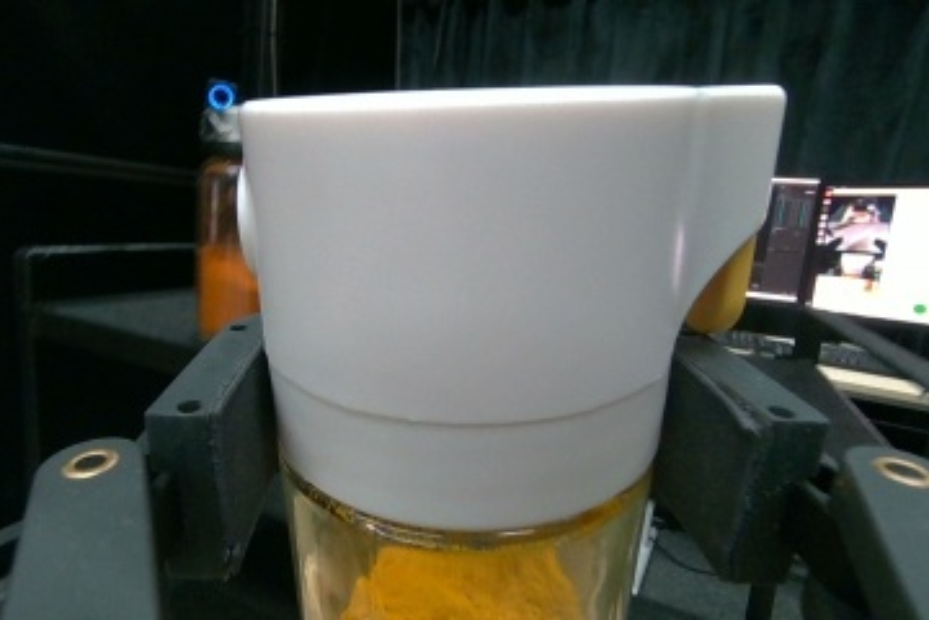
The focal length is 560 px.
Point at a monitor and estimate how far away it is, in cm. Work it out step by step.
Position in the image: (883, 251)
Endpoints: (882, 317), (884, 186)
Size in pixels = sqrt((884 - 882)^2 + (317 - 186)^2) = 131 px
Real size ≈ 32.7 cm
Distance = focal length * real size / size in pixels = 560 * 32.7 / 131 = 139.8 cm
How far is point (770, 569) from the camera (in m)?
0.070
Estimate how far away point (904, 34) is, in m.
1.549
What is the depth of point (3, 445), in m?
0.972
